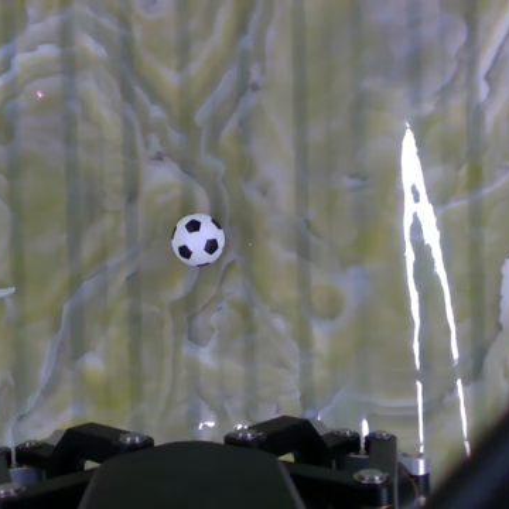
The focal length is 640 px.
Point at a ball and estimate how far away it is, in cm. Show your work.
Pixel: (198, 235)
Edges: (171, 240), (224, 240)
Apparent size = 224 - 171 = 53 px
Real size ≈ 3.4 cm
Distance = focal length × real size / apparent size = 640 × 3.4 / 53 = 41.1 cm
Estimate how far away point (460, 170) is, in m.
0.45
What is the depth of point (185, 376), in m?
0.45
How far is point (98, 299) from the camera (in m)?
0.45
